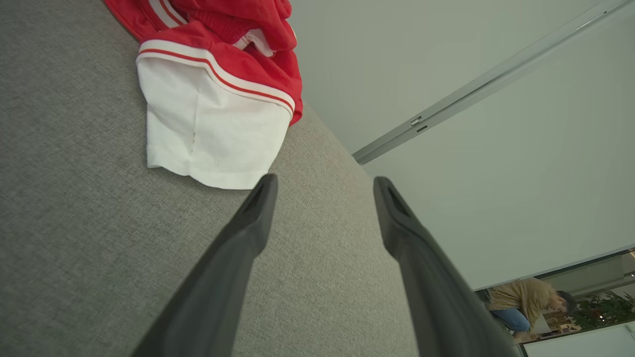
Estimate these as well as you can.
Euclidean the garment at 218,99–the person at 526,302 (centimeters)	331.1
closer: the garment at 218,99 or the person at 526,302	garment
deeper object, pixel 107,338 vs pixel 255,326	pixel 255,326
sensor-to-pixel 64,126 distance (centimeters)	14.1
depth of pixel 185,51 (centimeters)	19.0
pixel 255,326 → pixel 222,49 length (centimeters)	22.7
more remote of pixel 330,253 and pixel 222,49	pixel 330,253
